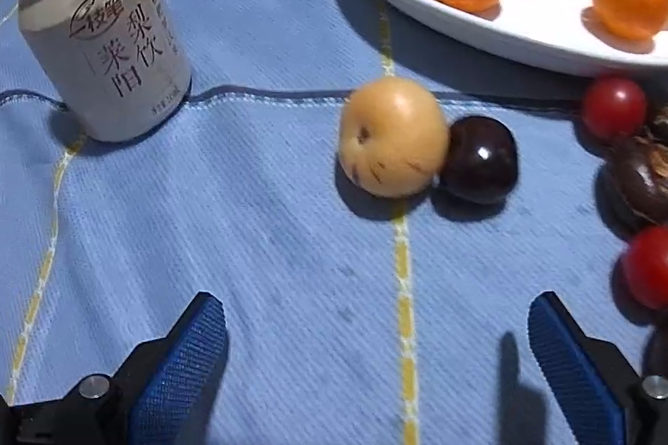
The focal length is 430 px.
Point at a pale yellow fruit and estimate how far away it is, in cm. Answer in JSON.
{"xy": [391, 125], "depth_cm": 13.9}
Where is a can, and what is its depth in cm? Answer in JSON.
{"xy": [93, 20], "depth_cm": 12.8}
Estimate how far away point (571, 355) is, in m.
0.084
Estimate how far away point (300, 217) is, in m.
0.158
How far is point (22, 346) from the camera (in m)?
0.123
